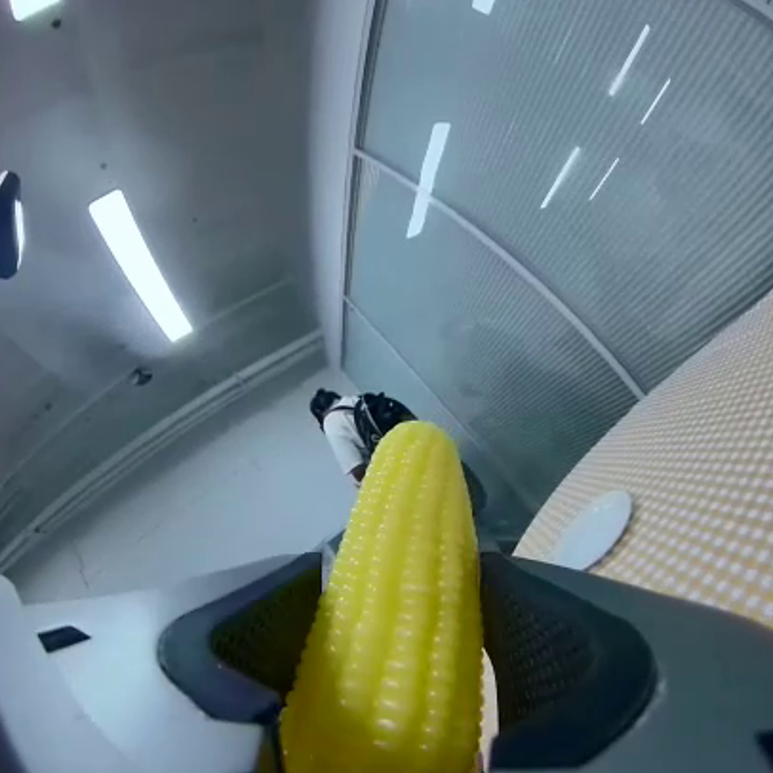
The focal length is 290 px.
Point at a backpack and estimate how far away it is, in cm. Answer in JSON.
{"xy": [377, 412], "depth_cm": 153.6}
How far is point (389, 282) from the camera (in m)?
1.648
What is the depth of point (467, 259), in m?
1.134
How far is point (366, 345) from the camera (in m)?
2.356
